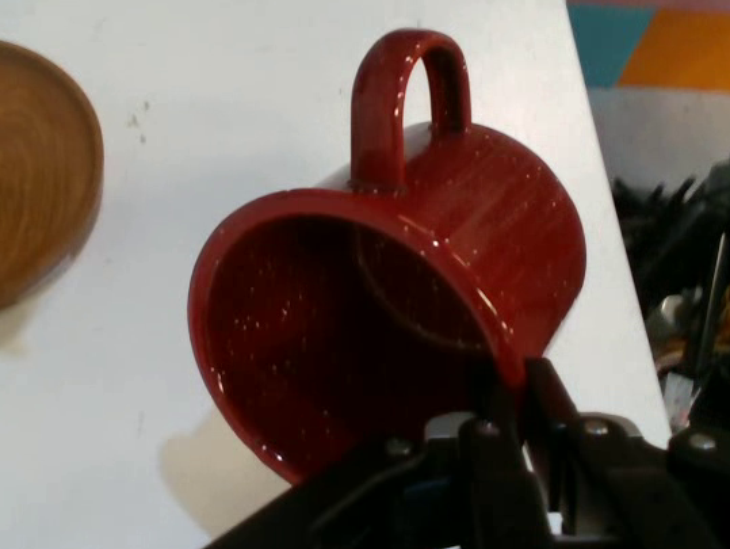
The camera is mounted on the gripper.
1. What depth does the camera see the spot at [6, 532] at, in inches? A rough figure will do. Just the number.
12
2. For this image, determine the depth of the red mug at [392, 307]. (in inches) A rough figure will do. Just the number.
10
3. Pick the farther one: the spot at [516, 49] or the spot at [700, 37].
spot at [700, 37]
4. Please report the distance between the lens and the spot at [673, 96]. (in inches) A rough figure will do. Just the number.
48
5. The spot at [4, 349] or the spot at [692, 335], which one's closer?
spot at [4, 349]
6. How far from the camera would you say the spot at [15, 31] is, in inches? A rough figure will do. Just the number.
17
